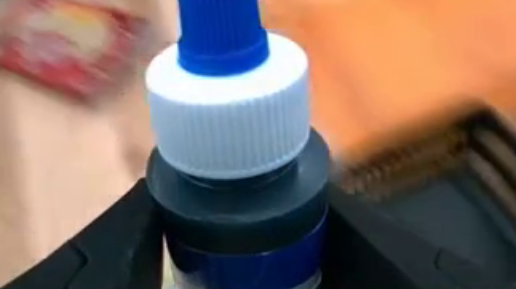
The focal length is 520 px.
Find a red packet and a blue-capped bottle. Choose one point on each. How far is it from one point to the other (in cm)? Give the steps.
Red packet: pixel (66, 39), depth ~ 51.1 cm
Blue-capped bottle: pixel (240, 160), depth ~ 7.9 cm
Gap in the image plane ~ 15.3 cm
Depth gap = 51.1 - 7.9 = 43.2 cm
Straight-line distance = sqrt(gap in the image plane**2 + depth gap**2) = sqrt(15.3**2 + 43.2**2) = 45.8 cm
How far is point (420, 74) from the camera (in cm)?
41.8
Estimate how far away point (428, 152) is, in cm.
35.1
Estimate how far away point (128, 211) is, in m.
0.089
